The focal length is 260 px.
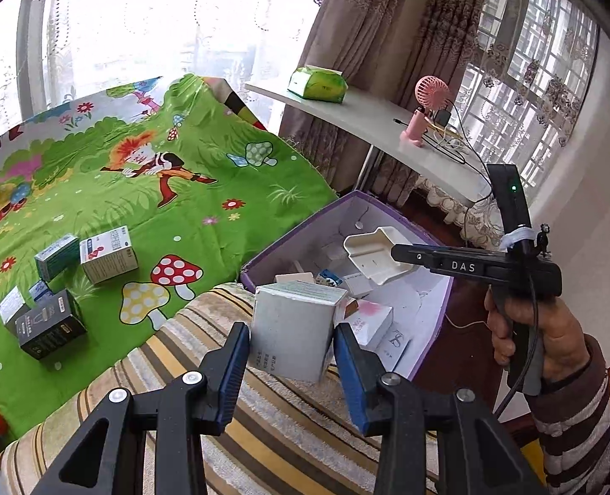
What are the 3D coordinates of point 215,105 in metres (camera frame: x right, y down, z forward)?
(-0.174, -0.289, 0.446)

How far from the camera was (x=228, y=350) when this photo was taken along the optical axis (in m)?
0.088

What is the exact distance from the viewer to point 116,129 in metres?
0.433

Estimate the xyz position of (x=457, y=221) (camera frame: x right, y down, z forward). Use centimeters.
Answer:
(100.7, -18.1, 149.7)

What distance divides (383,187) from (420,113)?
1.064 metres

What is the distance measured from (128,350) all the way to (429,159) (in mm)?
641

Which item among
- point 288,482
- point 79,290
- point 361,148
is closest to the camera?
point 288,482

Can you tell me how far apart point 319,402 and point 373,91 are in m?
1.275

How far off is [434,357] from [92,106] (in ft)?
4.808

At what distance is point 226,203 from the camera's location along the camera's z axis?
15.12 inches

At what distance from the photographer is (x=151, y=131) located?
1.512 feet

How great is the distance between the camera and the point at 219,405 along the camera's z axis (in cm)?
6.4

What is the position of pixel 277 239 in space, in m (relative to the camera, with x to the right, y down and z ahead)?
(-0.038, -0.011, 0.353)

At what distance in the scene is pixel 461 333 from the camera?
1057 mm

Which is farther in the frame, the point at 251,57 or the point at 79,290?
the point at 251,57

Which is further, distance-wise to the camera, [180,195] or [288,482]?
[180,195]

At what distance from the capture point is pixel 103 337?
20.1cm

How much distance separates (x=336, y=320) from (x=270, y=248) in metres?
0.238

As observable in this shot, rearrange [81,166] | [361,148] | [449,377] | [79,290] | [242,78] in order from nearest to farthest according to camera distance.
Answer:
1. [79,290]
2. [81,166]
3. [242,78]
4. [449,377]
5. [361,148]

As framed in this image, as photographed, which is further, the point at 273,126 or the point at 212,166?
the point at 273,126

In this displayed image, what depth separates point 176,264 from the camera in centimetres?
29.1

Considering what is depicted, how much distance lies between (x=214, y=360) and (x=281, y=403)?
8.6 cm

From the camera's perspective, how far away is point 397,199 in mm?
1570
